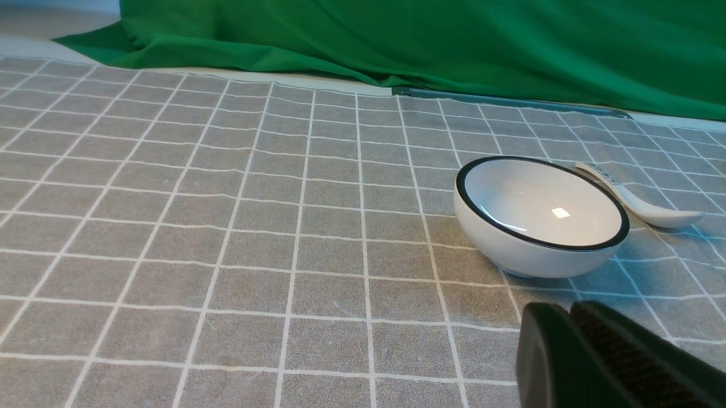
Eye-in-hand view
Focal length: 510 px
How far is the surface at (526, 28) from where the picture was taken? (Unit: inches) 23.5 in
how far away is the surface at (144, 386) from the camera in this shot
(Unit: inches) 10.1 in
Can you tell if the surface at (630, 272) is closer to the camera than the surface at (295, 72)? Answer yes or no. yes
